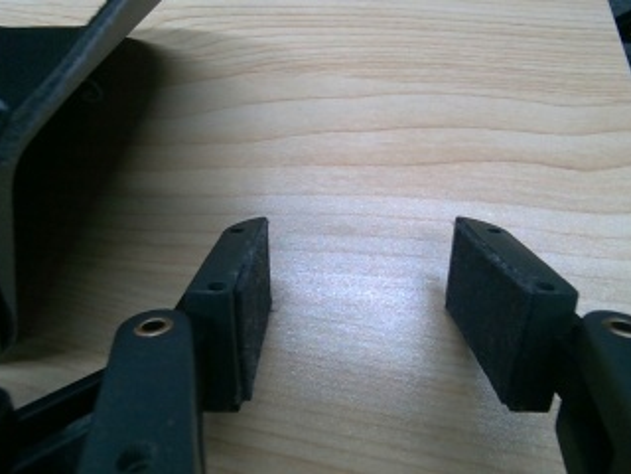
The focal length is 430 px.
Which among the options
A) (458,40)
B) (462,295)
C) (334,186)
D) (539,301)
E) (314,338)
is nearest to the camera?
(539,301)

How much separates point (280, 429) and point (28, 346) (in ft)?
0.228

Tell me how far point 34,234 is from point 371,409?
109 mm

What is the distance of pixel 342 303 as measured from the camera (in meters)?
0.115

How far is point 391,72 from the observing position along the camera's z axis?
15.6cm

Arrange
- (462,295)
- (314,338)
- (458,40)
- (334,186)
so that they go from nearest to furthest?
(462,295) → (314,338) → (334,186) → (458,40)

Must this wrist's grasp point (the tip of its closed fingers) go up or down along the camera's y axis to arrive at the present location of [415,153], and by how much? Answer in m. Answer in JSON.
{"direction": "up", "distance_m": 0.033}

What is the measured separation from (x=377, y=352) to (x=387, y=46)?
4.56 inches

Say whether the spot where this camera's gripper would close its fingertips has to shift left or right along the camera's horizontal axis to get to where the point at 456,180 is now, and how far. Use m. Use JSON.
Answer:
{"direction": "right", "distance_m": 0.033}

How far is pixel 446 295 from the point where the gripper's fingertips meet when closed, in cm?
2.6

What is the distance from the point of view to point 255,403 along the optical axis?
104mm

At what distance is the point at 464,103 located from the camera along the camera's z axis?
5.79 inches

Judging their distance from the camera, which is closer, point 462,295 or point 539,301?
point 539,301

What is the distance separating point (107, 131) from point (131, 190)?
0.028 m

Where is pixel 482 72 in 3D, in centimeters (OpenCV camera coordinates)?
(6.1, -6.0, 15.4)

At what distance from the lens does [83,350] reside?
11.1cm

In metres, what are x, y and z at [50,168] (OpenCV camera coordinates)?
(-0.086, -0.022, 0.140)

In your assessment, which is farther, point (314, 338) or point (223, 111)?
point (223, 111)

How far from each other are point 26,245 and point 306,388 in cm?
9.2

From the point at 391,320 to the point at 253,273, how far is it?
0.151 ft

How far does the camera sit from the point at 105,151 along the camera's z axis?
14.3cm

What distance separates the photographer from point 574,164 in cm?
13.3

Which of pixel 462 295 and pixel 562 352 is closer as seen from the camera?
pixel 562 352

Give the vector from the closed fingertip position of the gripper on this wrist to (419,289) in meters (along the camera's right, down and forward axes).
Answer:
(0.017, 0.008, 0.004)

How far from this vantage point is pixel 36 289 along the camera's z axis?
12.0 centimetres

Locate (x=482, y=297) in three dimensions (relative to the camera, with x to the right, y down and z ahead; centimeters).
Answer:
(3.2, 1.2, 8.1)

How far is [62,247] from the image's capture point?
12.6 centimetres
